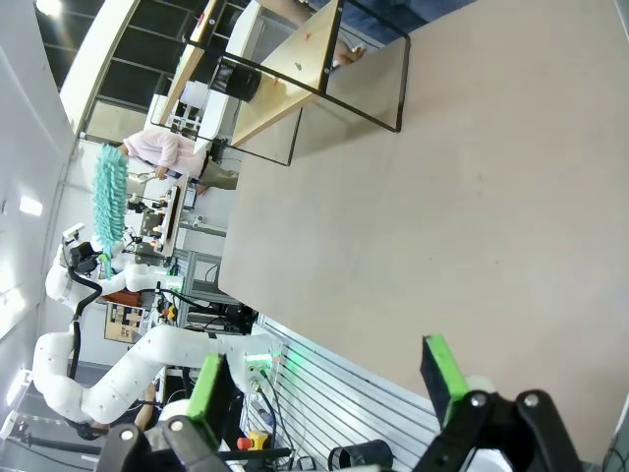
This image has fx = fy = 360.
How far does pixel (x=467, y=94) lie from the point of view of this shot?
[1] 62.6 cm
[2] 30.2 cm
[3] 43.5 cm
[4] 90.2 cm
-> [3]
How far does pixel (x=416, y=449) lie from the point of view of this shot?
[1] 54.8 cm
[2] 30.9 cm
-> [1]
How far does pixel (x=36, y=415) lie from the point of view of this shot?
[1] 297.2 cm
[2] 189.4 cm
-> [1]
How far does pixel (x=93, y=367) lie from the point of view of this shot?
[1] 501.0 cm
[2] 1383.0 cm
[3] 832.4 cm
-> [1]
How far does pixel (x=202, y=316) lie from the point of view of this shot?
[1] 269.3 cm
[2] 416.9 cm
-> [1]
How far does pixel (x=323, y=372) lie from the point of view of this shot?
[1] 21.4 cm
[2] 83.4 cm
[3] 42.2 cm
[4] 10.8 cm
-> [2]
